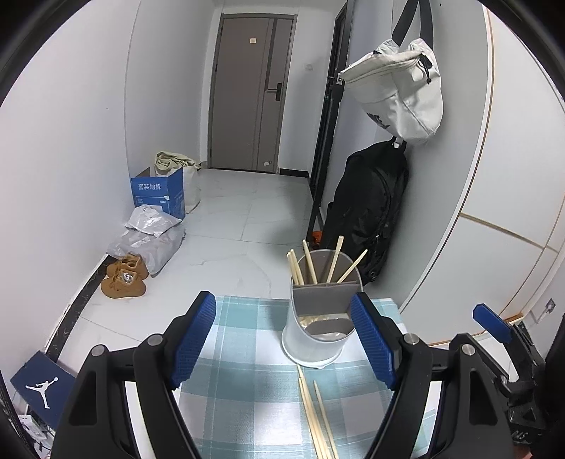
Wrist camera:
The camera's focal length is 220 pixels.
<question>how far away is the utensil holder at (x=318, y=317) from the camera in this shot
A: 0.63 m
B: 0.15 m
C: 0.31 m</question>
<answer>C: 0.31 m</answer>
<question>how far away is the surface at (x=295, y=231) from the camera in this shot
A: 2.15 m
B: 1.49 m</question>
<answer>B: 1.49 m</answer>
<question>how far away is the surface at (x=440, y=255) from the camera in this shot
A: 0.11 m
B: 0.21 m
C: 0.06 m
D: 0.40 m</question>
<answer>D: 0.40 m</answer>
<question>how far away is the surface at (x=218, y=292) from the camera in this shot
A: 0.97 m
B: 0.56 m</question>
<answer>A: 0.97 m</answer>
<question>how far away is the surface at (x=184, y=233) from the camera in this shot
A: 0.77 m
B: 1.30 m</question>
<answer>B: 1.30 m</answer>
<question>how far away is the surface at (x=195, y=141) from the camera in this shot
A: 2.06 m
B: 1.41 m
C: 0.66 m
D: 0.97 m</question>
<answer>A: 2.06 m</answer>
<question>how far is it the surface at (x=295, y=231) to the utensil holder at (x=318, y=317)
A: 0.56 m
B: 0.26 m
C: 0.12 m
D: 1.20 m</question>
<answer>D: 1.20 m</answer>
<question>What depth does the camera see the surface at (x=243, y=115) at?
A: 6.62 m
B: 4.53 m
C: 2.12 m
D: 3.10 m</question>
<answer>C: 2.12 m</answer>
